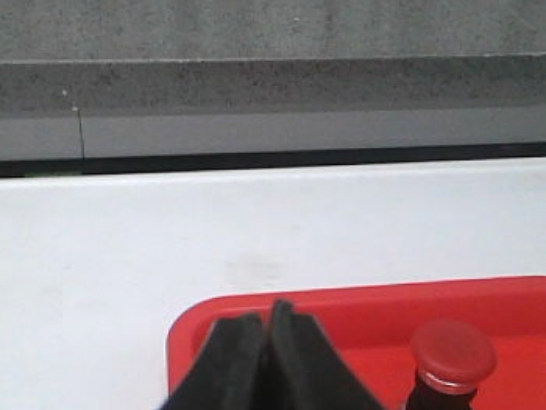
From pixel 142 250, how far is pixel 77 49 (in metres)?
0.171

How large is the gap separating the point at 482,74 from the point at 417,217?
0.431 ft

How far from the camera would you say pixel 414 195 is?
61.6 cm

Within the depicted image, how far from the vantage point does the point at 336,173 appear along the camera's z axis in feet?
2.102

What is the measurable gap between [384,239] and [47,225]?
24.9 cm

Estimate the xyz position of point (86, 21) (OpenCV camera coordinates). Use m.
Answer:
(-0.157, -0.155, 0.640)

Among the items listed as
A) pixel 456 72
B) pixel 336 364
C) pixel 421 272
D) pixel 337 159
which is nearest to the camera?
pixel 336 364

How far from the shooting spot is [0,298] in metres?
0.493

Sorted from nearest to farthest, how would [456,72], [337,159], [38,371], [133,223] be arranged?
[38,371]
[133,223]
[456,72]
[337,159]

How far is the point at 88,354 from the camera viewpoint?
0.456m

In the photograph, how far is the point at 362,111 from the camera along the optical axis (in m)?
0.632

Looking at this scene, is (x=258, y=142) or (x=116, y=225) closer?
(x=116, y=225)

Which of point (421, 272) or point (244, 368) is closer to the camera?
point (244, 368)

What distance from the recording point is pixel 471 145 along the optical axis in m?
0.661

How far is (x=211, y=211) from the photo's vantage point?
58.7 centimetres

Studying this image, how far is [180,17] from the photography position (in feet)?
2.153

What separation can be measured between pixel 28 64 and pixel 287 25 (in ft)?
0.711

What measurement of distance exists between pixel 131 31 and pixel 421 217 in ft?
0.912

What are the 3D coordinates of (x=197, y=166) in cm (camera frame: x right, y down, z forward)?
(-6.4, -3.3, 64.4)

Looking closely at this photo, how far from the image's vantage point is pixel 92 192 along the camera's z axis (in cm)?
60.1

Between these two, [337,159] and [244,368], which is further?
[337,159]

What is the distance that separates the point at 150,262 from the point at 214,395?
0.443 metres

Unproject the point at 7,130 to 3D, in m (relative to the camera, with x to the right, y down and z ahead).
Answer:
(-0.209, -0.059, 0.600)
